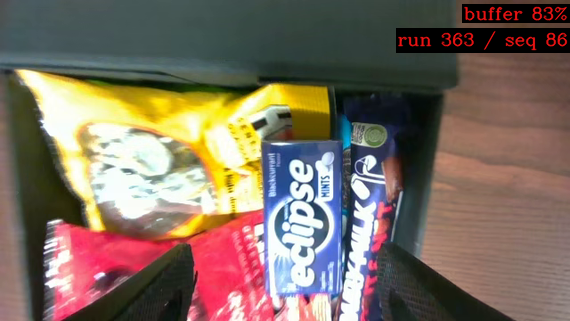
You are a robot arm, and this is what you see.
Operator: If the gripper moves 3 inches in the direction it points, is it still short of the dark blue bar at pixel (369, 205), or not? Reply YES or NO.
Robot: NO.
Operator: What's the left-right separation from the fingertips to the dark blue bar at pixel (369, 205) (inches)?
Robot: Right 1.6 inches.
